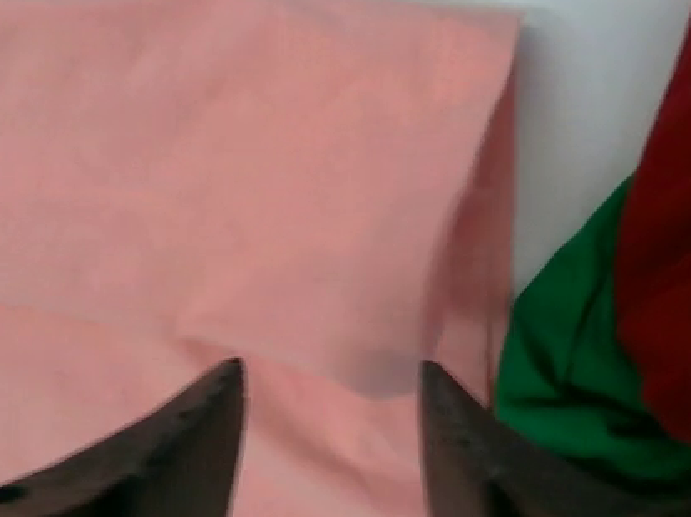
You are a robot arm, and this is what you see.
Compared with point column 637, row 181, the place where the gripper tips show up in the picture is lower.
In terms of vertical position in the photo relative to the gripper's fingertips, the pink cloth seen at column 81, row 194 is further up.
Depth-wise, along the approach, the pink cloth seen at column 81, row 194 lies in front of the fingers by 10.8 cm.
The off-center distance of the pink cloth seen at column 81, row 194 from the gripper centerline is 10.0 cm left.
